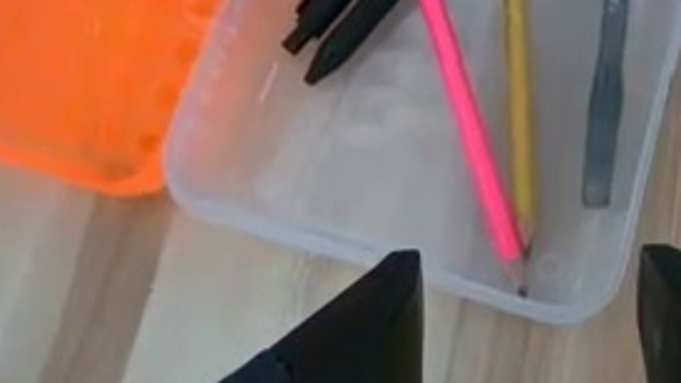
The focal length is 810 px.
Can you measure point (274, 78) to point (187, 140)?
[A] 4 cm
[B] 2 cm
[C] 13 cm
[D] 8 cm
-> [A]
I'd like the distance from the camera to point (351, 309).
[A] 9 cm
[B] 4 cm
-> [A]
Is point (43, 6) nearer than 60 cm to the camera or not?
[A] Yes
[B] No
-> [A]
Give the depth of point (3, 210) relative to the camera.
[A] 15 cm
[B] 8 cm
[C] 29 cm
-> [C]
